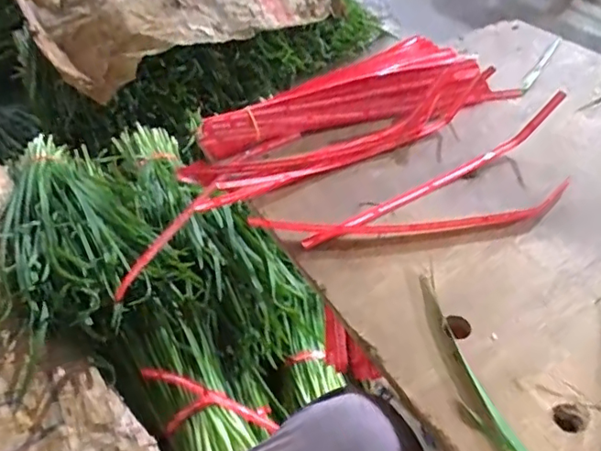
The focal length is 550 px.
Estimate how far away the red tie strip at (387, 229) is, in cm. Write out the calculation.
Opposite edges: (249, 225), (566, 186)
Physical span ~ 29.7 cm
Apparent span = sqrt((566 - 249)**2 + (225 - 186)**2) = 319 px
Depth = focal length * physical span / apparent span = 550 * 29.7 / 319 = 51.2 cm
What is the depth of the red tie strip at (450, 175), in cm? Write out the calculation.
Opposite edges: (303, 247), (565, 94)
Physical span ~ 29.4 cm
Apparent span = sqrt((565 - 303)**2 + (247 - 94)**2) = 303 px
Depth = focal length * physical span / apparent span = 550 * 29.4 / 303 = 53.4 cm
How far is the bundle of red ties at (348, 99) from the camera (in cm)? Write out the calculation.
Opposite edges: (178, 177), (477, 58)
Physical span ~ 35.3 cm
Apparent span = sqrt((477 - 178)**2 + (177 - 58)**2) = 322 px
Depth = focal length * physical span / apparent span = 550 * 35.3 / 322 = 60.3 cm
